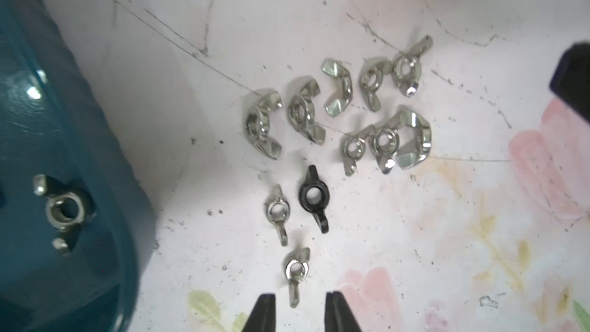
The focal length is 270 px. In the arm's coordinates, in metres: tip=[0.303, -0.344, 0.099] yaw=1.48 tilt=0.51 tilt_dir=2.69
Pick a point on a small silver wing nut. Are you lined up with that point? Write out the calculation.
Small silver wing nut: pixel (296, 275)
Going straight down, the gripper lands at: (275, 239)
Error right in the picture: about 0.013 m
Error up in the picture: about -0.023 m
Picture right, in the arm's axes = (cos(yaw), sin(yaw)) = (cos(1.48), sin(1.48)) = (0.091, 0.996)
Picture up, in the arm's axes = (-sin(yaw), cos(yaw)) = (-0.996, 0.091)
Move = error right * picture right + error up * picture up = 0.013 * (0.091, 0.996) + (-0.023) * (-0.996, 0.091) = (0.024, 0.011) m
New position = tip + move = (0.303, -0.344) + (0.024, 0.011) = (0.327, -0.333) m
Length of the move = sqrt(0.024^2 + 0.011^2) = 0.026 m
Lined up (within 0.02 m)? 0.026 >= 0.02, so no
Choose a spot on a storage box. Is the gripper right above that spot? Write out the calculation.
Storage box: pixel (1, 106)
Going straight down, the gripper lands at: (275, 239)
Error right in the picture: about -0.147 m
Error up in the picture: about 0.076 m
Picture right, in the arm's axes = (cos(yaw), sin(yaw)) = (cos(1.48), sin(1.48)) = (0.091, 0.996)
Picture up, in the arm's axes = (-sin(yaw), cos(yaw)) = (-0.996, 0.091)
Move = error right * picture right + error up * picture up = -0.147 * (0.091, 0.996) + 0.076 * (-0.996, 0.091) = (-0.089, -0.139) m
New position = tip + move = (0.303, -0.344) + (-0.089, -0.139) = (0.214, -0.483) m
Length of the move = sqrt((-0.089)^2 + (-0.139)^2) = 0.165 m
Lined up (within 0.02 m)? 0.165 >= 0.02, so no
